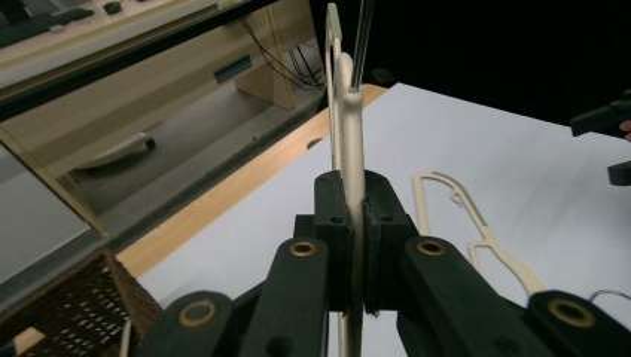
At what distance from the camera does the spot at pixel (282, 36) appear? 1.64 m
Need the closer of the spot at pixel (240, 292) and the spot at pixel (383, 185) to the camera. the spot at pixel (383, 185)
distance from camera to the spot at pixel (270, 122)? 1.84 m
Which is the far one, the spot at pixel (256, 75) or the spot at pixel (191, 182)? the spot at pixel (256, 75)
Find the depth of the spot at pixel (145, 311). 0.32 m
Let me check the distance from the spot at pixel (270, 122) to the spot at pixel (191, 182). 0.55 m
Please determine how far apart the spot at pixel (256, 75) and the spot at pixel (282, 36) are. 0.34 m
